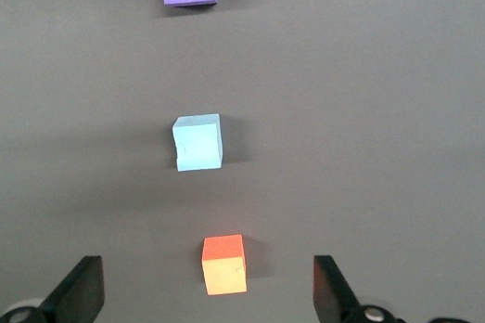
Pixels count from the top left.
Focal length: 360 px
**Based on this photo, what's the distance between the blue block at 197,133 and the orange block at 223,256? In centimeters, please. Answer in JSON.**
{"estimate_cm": 19.7}

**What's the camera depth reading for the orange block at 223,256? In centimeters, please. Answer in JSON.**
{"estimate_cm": 52.6}

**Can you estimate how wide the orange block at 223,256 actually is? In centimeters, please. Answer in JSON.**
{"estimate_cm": 6.1}

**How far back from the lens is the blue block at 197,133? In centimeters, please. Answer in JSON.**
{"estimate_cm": 45.1}

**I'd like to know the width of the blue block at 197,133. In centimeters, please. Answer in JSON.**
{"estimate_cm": 5.7}

